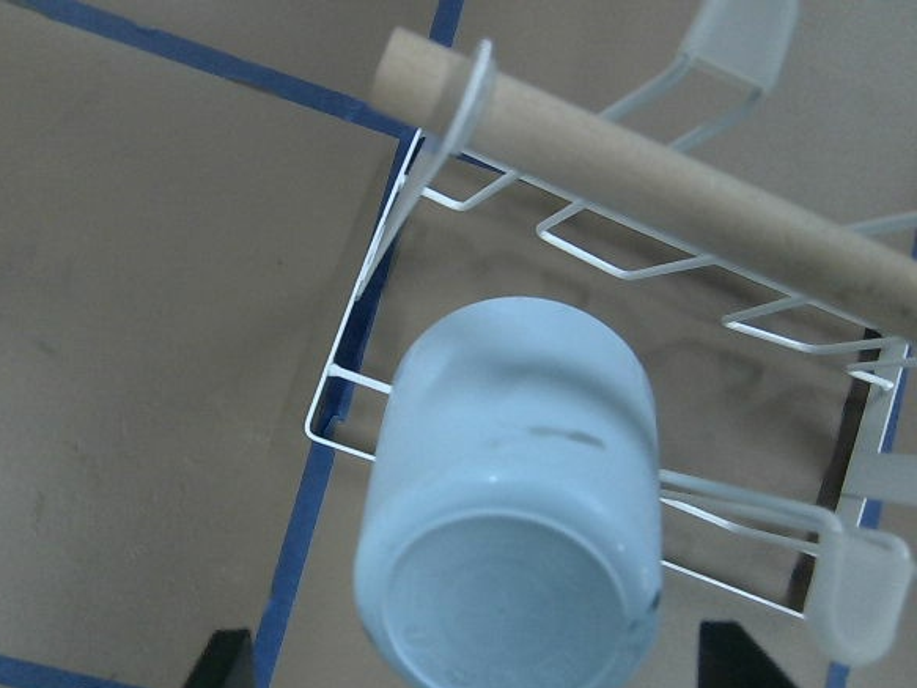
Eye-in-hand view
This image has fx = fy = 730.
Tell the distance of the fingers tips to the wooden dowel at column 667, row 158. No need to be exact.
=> Approximately 11 centimeters.
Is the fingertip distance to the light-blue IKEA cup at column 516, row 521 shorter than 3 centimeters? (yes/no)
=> No.
